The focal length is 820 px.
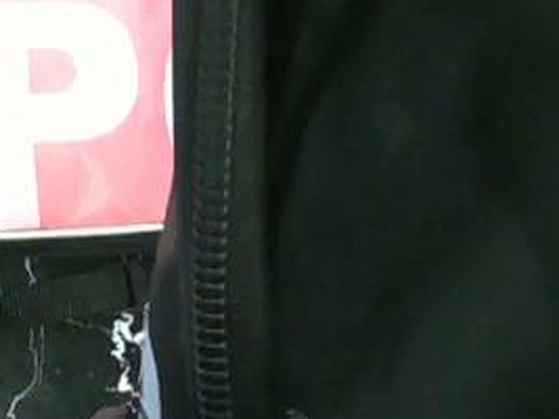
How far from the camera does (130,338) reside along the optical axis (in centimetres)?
37.0

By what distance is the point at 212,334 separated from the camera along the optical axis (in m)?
0.109

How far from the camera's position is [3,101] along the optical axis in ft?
1.148

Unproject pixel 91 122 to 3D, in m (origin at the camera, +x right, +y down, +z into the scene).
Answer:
(-0.082, -0.037, 0.358)

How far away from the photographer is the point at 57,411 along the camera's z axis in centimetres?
35.4

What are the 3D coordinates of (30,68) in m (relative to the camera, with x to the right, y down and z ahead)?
(-0.108, -0.061, 0.356)

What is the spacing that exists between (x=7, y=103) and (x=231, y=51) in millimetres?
265

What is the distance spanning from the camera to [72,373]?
0.359 metres

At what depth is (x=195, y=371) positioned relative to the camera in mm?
109

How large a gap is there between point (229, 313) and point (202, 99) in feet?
0.094

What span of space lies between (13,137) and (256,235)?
26.2 cm

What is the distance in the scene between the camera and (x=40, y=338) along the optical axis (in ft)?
1.177

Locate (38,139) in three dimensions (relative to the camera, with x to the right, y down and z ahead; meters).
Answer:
(-0.104, -0.030, 0.351)

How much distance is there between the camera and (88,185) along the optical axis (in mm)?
354

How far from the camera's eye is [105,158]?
357mm
